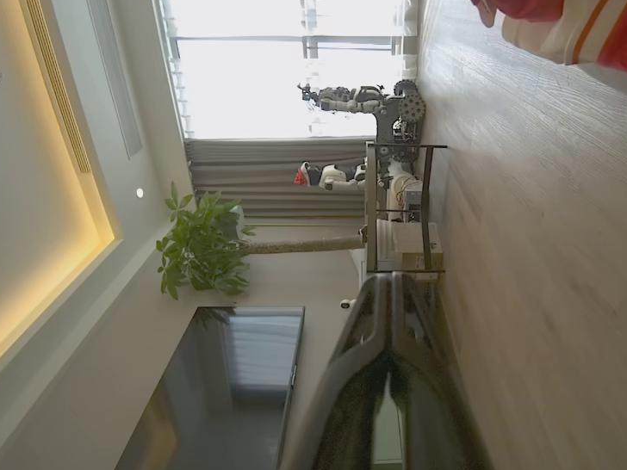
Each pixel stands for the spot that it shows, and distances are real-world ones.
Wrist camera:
(1) Distance, the spot at pixel [15, 407] to the spot at pixel [522, 220]? Round it.
Solution: Roughly 300cm
(2) Relative to the camera, is the spot at pixel [207, 22] farther off than the spot at pixel [175, 194]? True or false?
Solution: False
(3) How much farther off is the spot at pixel [122, 102] than the spot at pixel [522, 220]? Round it.
Solution: Roughly 281cm
(4) Is the spot at pixel [587, 236] less than 200cm away from where the picture was taken? True or false?
Solution: True
(5) So how far is the spot at pixel [175, 194] from the spot at pixel [207, 22]? Round it.
Solution: Roughly 172cm
(6) So how far away from us is the spot at pixel [15, 407] in this picture? Round it.
Solution: Roughly 279cm
